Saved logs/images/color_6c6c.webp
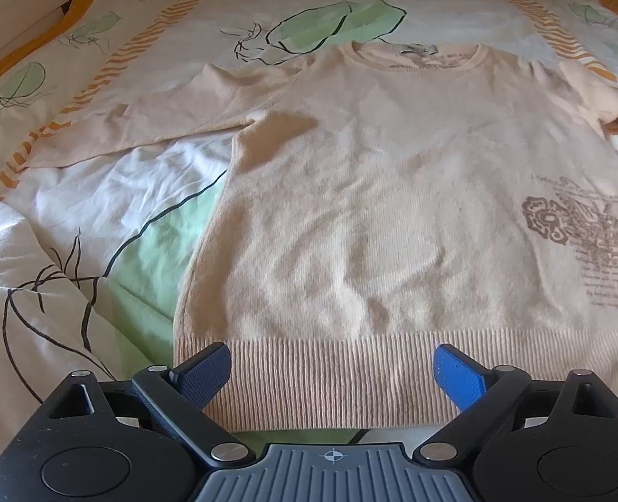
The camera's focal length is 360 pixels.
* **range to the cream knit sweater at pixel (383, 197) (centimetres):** 24.2
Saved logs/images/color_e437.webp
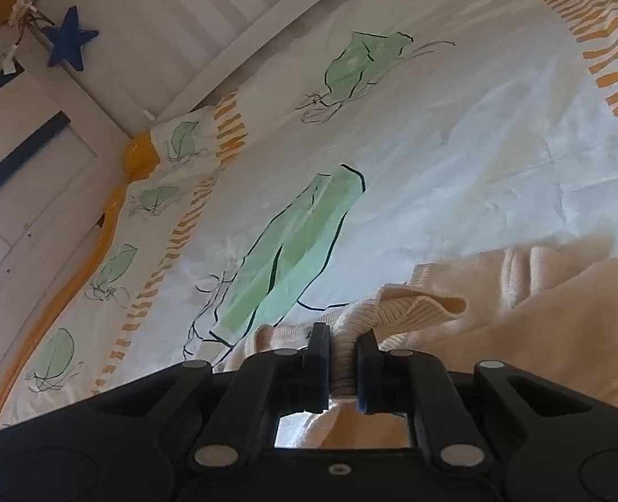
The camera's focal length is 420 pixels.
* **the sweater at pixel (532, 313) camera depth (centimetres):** 17.8
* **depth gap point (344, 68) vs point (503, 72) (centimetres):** 44.7
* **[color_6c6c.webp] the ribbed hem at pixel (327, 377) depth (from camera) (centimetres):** 17.5
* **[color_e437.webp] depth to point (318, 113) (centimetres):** 77.4
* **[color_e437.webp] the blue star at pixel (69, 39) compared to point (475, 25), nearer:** point (475, 25)
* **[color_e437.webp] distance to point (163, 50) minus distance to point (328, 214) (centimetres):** 70.3
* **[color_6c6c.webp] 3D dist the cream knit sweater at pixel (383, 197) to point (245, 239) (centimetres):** 10.0
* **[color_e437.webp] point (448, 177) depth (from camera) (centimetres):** 32.8
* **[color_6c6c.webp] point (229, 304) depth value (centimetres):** 21.1
